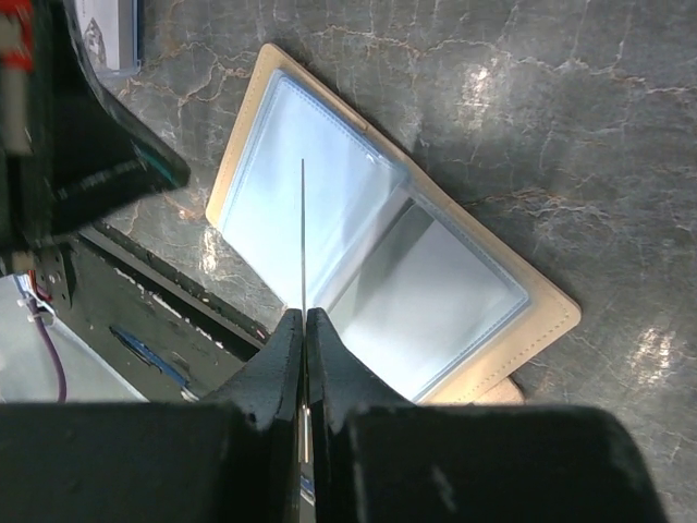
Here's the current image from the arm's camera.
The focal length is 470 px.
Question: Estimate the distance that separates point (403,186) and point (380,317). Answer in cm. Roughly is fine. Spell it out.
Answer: six centimetres

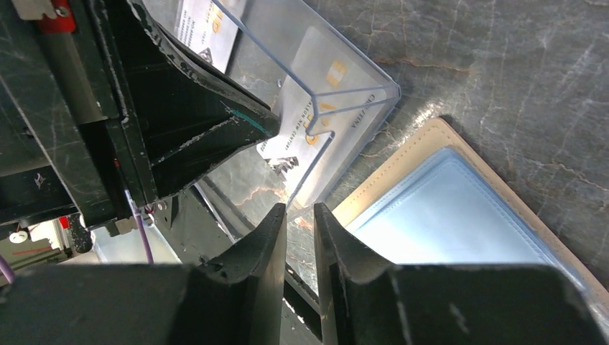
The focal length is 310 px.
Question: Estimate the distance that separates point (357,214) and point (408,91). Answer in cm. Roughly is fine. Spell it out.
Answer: seven centimetres

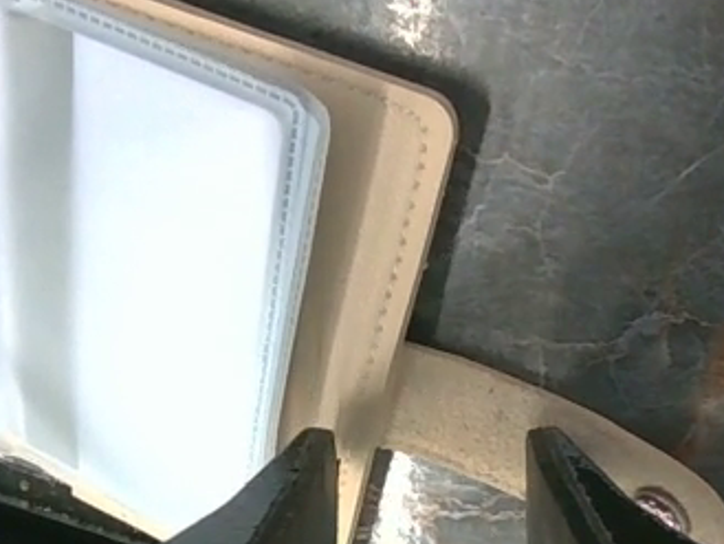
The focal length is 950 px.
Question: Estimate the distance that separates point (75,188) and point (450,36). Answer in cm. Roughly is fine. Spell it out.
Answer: six centimetres

